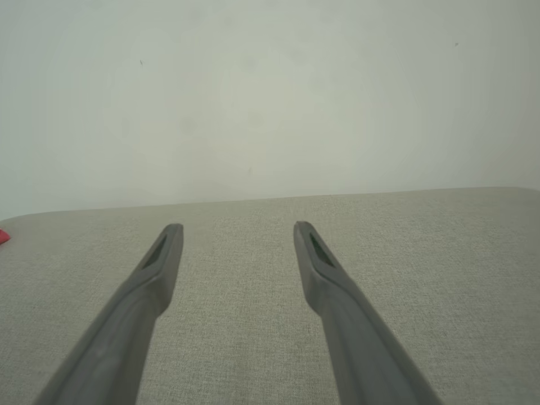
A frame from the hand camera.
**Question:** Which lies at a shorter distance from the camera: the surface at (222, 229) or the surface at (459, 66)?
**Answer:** The nearer one is the surface at (222, 229).

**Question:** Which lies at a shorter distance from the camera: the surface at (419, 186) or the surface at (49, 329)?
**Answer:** The nearer one is the surface at (49, 329).

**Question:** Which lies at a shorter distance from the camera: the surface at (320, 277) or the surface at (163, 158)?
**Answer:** The nearer one is the surface at (320, 277).

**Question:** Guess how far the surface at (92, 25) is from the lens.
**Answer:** 0.522 meters or so.

